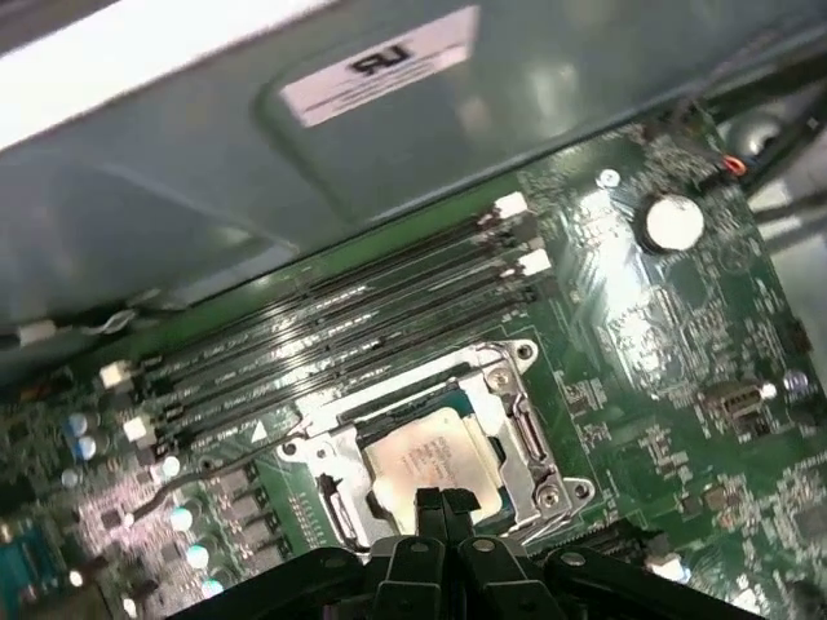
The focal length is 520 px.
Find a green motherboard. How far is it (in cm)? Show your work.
Pixel: (153, 485)
Endpoints: (56, 370), (813, 372)
Size in the image = sqrt((813 - 56)^2 + (372 - 370)^2) = 757 px
Real size: about 28.3 cm
Distance = focal length * real size / size in the image = 520 * 28.3 / 757 = 19.4 cm
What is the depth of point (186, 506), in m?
0.187
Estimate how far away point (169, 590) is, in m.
0.194
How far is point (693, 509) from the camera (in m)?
0.188
